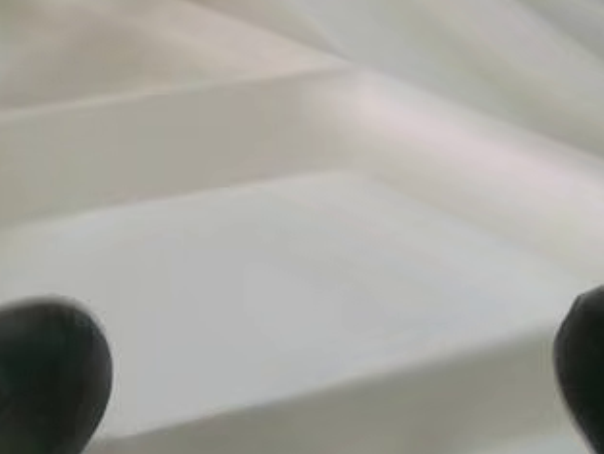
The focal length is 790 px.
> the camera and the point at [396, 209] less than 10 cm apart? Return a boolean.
False
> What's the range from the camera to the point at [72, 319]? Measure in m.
Approx. 0.092 m
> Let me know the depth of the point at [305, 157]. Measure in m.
Approx. 0.206 m
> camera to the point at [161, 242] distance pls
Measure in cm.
Approx. 18.5 cm
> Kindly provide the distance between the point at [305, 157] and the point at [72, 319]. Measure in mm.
Approx. 120 mm
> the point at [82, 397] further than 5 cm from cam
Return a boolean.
True
